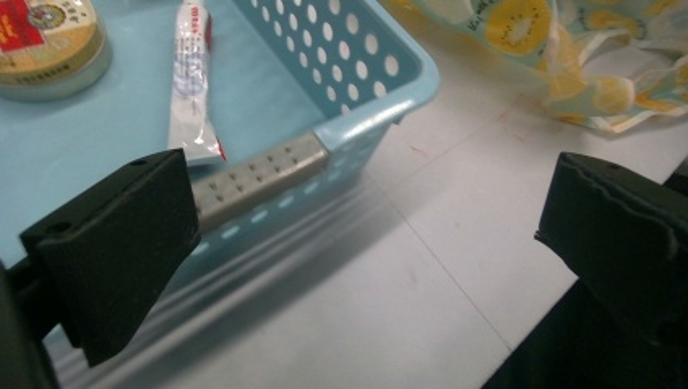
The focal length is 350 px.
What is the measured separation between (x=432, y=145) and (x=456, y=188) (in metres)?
0.03

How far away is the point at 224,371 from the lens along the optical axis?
15.4 centimetres

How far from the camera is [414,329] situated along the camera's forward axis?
0.582 feet

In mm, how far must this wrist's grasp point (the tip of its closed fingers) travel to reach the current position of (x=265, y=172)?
29

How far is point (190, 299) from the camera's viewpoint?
0.16 meters

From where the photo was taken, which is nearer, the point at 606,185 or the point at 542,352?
the point at 606,185

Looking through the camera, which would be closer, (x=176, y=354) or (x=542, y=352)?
(x=176, y=354)

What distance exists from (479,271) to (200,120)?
0.569ft

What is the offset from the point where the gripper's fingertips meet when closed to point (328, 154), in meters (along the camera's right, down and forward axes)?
(-0.010, -0.009, 0.009)

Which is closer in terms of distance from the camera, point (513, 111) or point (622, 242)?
point (622, 242)

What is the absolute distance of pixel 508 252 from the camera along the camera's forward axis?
8.21 inches

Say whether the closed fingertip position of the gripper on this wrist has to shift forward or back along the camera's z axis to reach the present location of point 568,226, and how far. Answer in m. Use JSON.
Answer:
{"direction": "back", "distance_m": 0.028}

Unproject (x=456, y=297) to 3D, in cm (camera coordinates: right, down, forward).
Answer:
(6.1, 5.6, 19.0)

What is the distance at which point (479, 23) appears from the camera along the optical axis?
0.23 m

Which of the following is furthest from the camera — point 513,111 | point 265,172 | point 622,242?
point 513,111

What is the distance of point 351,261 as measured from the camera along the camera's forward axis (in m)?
0.19

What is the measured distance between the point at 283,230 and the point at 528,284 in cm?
14.3

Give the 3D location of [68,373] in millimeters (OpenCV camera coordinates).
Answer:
(-111, 72, 141)

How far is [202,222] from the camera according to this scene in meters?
0.09

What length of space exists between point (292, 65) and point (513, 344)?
0.21 m

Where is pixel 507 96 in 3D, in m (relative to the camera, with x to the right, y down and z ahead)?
(0.126, -0.076, 0.270)

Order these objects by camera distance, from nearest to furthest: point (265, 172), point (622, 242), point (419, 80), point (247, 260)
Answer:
point (622, 242) → point (265, 172) → point (419, 80) → point (247, 260)

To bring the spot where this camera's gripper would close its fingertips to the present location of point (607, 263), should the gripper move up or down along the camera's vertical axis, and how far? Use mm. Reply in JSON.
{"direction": "down", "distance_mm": 19}

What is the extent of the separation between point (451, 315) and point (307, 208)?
3.77 inches

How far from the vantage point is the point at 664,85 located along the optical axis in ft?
0.91

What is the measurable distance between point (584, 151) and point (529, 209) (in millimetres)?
80

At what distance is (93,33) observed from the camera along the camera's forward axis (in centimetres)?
19.0
